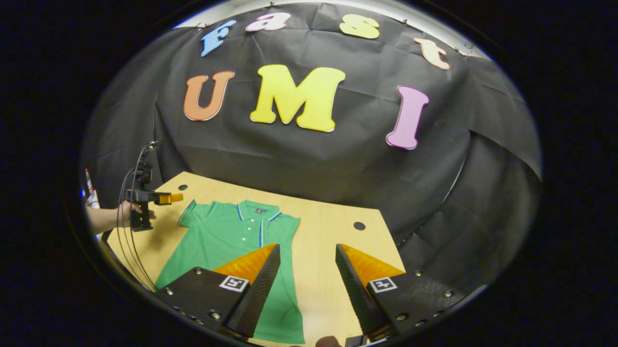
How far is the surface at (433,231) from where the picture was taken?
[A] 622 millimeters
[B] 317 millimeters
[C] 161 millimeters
A

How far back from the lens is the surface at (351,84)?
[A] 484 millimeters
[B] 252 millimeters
A

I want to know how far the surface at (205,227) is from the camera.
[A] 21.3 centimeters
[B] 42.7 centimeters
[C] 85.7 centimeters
B

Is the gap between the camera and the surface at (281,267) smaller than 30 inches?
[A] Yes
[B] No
A

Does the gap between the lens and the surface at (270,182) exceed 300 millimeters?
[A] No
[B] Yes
B

